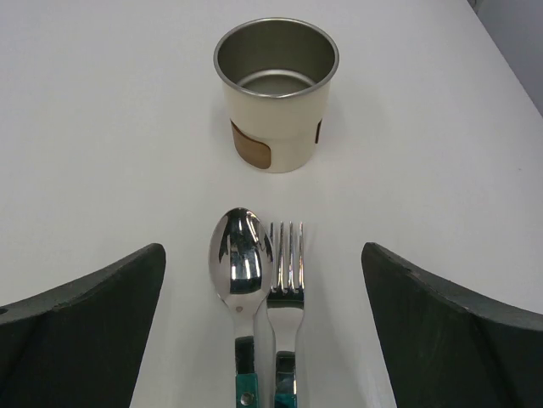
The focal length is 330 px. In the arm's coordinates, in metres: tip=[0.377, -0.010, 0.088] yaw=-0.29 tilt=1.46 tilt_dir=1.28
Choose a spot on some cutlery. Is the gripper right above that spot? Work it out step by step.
Cutlery: at (285, 297)
Where the gripper would land: (267, 303)
Offset right in the image ~ 0.012 m
Offset up in the image ~ 0.002 m
Image right, in the arm's axes = (cos(yaw), sin(yaw)) = (cos(-0.29), sin(-0.29)) = (0.958, -0.286)
Image up, in the arm's axes = (-sin(yaw), cos(yaw)) = (0.286, 0.958)
Move = offset right * image right + offset up * image up = 0.012 * (0.958, -0.286) + 0.002 * (0.286, 0.958) = (0.012, -0.002) m
Goal = tip + move = (0.377, -0.010) + (0.012, -0.002) = (0.389, -0.012) m
Length of the move = sqrt(0.012**2 + (-0.002)**2) = 0.012 m
Lined up (within 0.02 m)? 0.012 < 0.02, so yes
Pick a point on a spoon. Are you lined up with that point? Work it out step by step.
Spoon: at (240, 246)
Where the gripper would land: (267, 303)
Offset right in the image ~ -0.016 m
Offset up in the image ~ 0.030 m
Image right, in the arm's axes = (cos(yaw), sin(yaw)) = (cos(-0.29), sin(-0.29)) = (0.958, -0.286)
Image up, in the arm's axes = (-sin(yaw), cos(yaw)) = (0.286, 0.958)
Move = offset right * image right + offset up * image up = -0.016 * (0.958, -0.286) + 0.030 * (0.286, 0.958) = (-0.007, 0.033) m
Goal = tip + move = (0.377, -0.010) + (-0.007, 0.033) = (0.370, 0.023) m
Length of the move = sqrt((-0.007)**2 + 0.033**2) = 0.034 m
Lined up (within 0.02 m)? 0.034 >= 0.02, so no
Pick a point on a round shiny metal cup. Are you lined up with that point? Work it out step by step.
Round shiny metal cup: at (276, 64)
Where the gripper would land: (267, 303)
Offset right in the image ~ 0.008 m
Offset up in the image ~ 0.162 m
Image right, in the arm's axes = (cos(yaw), sin(yaw)) = (cos(-0.29), sin(-0.29)) = (0.958, -0.286)
Image up, in the arm's axes = (-sin(yaw), cos(yaw)) = (0.286, 0.958)
Move = offset right * image right + offset up * image up = 0.008 * (0.958, -0.286) + 0.162 * (0.286, 0.958) = (0.054, 0.153) m
Goal = tip + move = (0.377, -0.010) + (0.054, 0.153) = (0.431, 0.143) m
Length of the move = sqrt(0.054**2 + 0.153**2) = 0.162 m
Lined up (within 0.02 m)? 0.162 >= 0.02, so no
